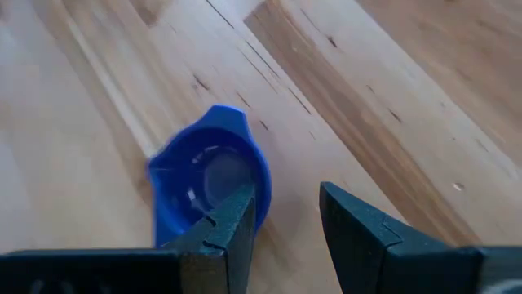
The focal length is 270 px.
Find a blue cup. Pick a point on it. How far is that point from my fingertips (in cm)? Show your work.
Where the fingertips would meet: at (291, 192), depth ≈ 10.9 cm
Blue cup: at (210, 160), depth ≈ 13.3 cm
Ahead = object depth − fingertip depth = 13.3 − 10.9 = 2.4 cm
Right of the fingertips ≈ -3.8 cm
Down from the fingertips ≈ -1.2 cm
Straight-line distance = √(ahead² + right² + down²) = √(2.4² + (-3.8)² + (-1.2)²) = 4.7 cm
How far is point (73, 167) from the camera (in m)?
0.164
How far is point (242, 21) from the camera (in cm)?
13.5
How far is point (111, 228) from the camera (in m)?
0.153
